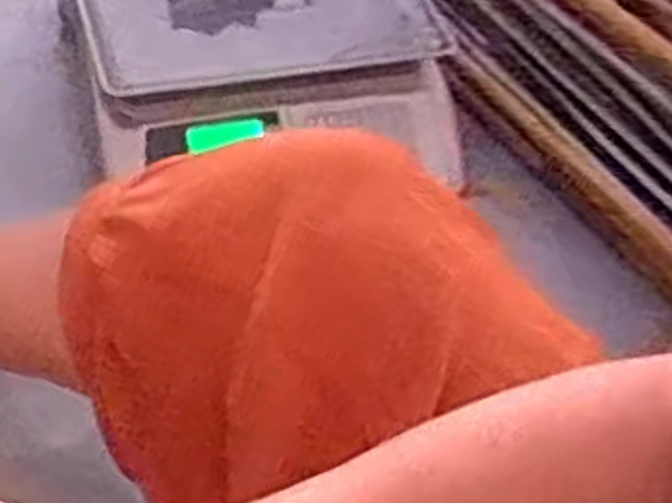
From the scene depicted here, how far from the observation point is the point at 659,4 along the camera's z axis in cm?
111.0

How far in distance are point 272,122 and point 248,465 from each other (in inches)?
20.38

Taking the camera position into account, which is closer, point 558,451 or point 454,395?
point 558,451

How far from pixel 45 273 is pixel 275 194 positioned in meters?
0.233

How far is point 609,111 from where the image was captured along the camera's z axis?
1150mm

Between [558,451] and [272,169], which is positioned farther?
[272,169]

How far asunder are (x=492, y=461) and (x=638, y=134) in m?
0.795

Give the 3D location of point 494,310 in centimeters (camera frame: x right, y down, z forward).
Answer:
(7.5, 2.8, 56.3)

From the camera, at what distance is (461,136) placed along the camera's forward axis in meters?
1.076

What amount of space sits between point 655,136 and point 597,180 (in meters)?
0.074

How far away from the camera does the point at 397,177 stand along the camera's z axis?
0.578 m

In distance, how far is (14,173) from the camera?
1.114 m

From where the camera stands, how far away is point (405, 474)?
0.401 meters

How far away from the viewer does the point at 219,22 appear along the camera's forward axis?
3.525ft

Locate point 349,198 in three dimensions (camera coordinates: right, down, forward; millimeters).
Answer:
(6, -26, 555)

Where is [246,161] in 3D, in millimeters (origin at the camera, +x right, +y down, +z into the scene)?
(-45, -46, 570)

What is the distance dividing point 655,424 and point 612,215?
28.66 inches

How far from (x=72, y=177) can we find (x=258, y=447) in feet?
2.195

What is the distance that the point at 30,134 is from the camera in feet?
3.711

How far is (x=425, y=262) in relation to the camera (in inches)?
21.97
